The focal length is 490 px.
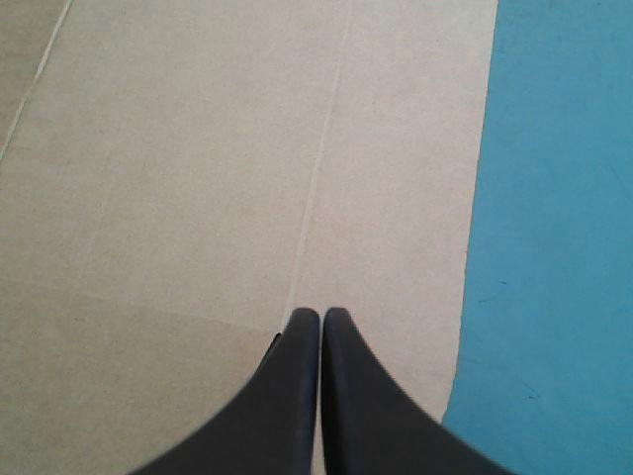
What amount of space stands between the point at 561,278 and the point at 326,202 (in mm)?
149

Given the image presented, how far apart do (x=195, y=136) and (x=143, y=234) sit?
0.227 ft

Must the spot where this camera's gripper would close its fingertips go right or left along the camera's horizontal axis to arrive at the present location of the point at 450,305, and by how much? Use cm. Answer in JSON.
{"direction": "right", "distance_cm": 7.9}

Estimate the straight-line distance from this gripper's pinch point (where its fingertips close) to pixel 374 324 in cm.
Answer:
16.7

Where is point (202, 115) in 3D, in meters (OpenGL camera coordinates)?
(-0.072, 0.064, -0.314)

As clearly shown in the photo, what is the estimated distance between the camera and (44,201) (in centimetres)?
29.1

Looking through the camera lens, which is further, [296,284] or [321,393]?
[296,284]

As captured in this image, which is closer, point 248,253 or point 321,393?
point 321,393

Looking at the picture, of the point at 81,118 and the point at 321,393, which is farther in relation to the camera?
the point at 81,118

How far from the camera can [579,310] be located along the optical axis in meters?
0.293

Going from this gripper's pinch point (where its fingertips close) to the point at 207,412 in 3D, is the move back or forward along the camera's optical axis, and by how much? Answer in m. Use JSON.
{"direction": "forward", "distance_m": 0.141}

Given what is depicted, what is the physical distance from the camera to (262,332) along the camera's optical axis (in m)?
0.278

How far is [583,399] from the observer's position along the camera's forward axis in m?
0.279

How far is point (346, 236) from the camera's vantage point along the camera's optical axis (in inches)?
11.70

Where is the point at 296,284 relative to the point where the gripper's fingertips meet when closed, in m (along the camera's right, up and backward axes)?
(-0.012, -0.009, -0.165)

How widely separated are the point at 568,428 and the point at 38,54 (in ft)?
1.287

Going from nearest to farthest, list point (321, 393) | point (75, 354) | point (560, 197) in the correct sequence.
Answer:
point (321, 393)
point (75, 354)
point (560, 197)

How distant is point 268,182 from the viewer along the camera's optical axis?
30.4 centimetres

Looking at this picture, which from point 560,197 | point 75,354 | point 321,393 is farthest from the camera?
point 560,197

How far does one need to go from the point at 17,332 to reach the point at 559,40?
38.6 cm

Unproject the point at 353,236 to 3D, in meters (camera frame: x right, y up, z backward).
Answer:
(0.023, -0.013, -0.297)

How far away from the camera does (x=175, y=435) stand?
0.258m

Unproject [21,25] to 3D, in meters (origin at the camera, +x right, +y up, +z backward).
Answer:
(-0.193, 0.124, -0.323)

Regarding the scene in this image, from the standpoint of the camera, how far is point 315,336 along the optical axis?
102mm

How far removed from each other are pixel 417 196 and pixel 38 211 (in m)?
0.228

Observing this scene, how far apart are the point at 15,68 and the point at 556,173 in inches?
13.86

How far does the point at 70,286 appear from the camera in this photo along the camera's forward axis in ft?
0.912
